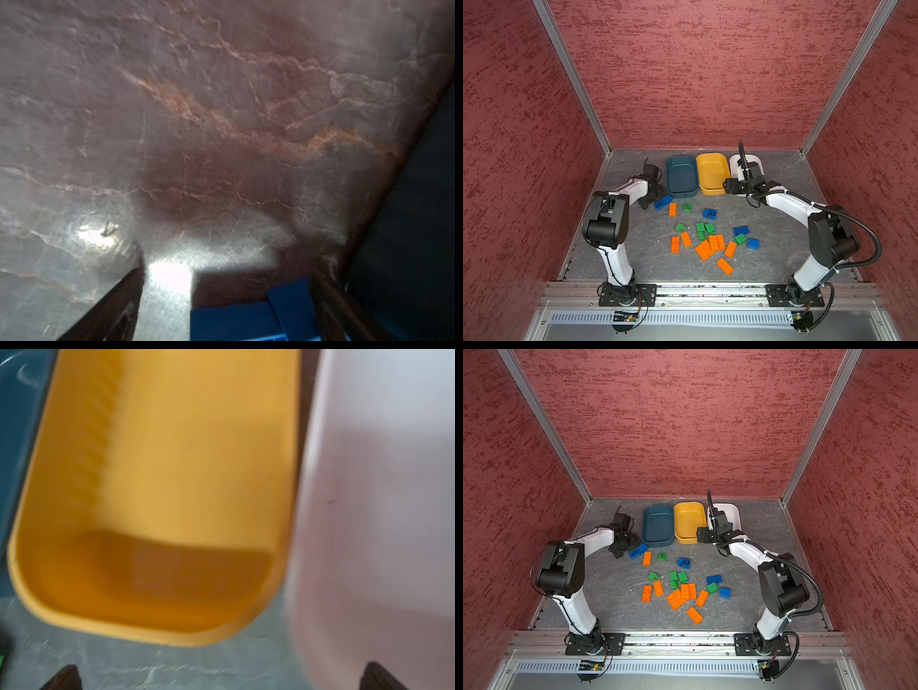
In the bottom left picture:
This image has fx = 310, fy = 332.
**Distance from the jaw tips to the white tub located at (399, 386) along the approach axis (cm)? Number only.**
15.6

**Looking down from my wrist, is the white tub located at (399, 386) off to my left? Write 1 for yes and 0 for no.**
0

